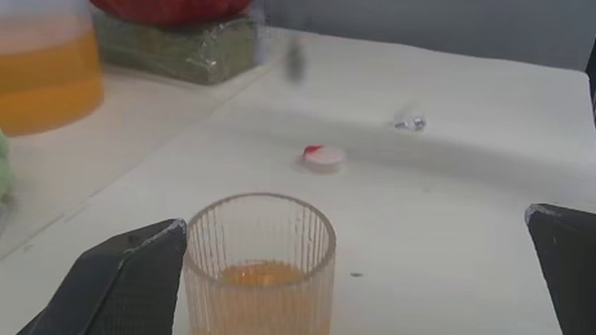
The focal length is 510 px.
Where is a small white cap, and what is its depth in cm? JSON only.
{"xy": [321, 157], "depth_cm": 44.9}
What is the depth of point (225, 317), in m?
0.213
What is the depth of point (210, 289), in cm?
20.8
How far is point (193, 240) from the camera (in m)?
0.228
